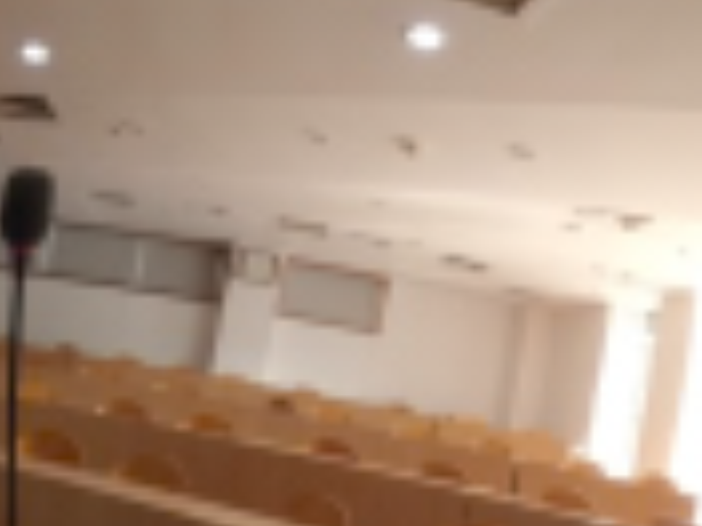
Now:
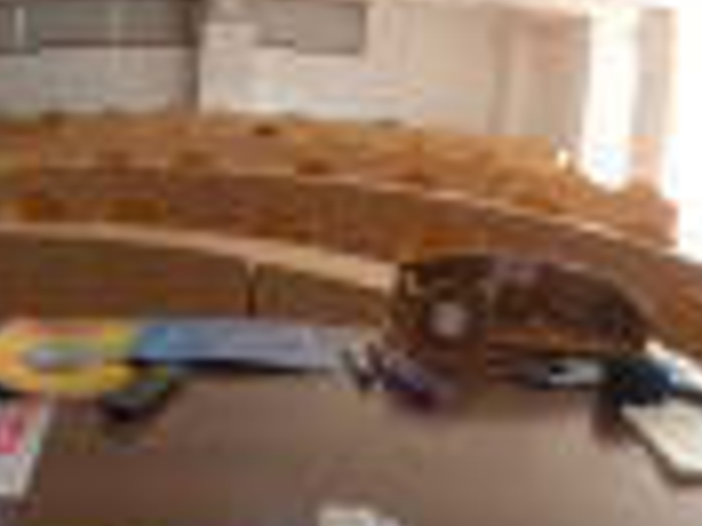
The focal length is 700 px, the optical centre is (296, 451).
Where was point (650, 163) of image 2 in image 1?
[660, 453]
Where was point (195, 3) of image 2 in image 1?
[221, 260]
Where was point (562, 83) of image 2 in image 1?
[572, 372]
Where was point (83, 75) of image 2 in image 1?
[103, 316]
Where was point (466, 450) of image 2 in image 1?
out of view
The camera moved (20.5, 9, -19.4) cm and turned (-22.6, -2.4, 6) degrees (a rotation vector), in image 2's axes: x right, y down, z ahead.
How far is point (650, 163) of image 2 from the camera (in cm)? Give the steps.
Same point in image 1: (660, 453)
Lens distortion: too large to triangulate
Estimated depth ≈ 517.1 cm
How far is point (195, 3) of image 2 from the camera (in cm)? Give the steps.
Same point in image 1: (221, 260)
Lens distortion: too large to triangulate
Estimated depth ≈ 626.0 cm
